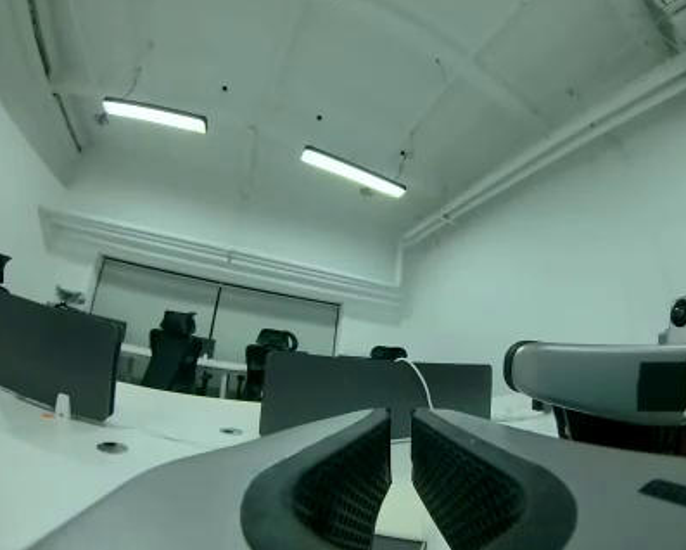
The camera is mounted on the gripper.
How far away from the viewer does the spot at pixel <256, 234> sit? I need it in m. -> It's roughly 3.60m from the lens.
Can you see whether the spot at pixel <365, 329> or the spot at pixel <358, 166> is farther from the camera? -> It's the spot at pixel <365, 329>.
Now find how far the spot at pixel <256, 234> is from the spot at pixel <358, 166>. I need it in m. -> It's about 1.77m.
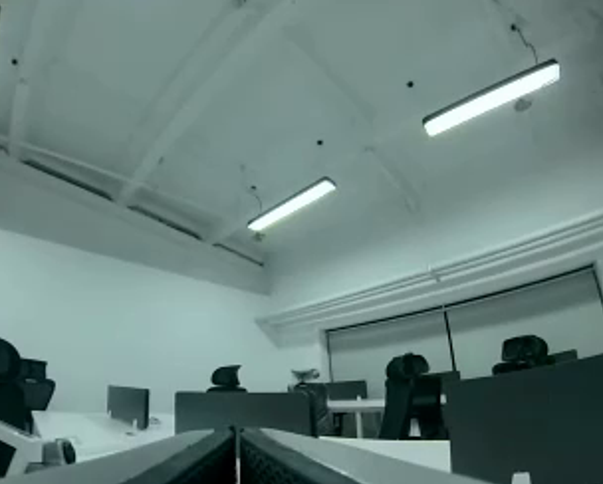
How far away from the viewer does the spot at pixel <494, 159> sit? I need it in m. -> It's roughly 3.32m from the lens.
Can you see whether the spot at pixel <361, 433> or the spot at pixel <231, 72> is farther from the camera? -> It's the spot at pixel <361, 433>.
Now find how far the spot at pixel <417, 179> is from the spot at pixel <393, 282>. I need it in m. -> It's about 1.36m.
